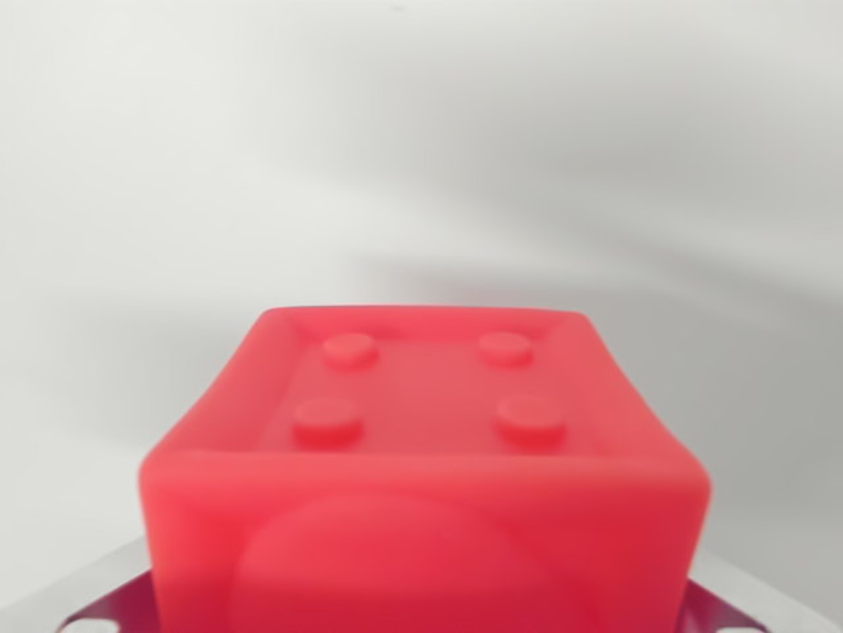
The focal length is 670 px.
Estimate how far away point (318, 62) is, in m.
0.16
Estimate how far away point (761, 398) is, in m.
0.18
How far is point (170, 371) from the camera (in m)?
0.18
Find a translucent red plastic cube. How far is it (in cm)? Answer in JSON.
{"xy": [385, 468], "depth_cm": 6.8}
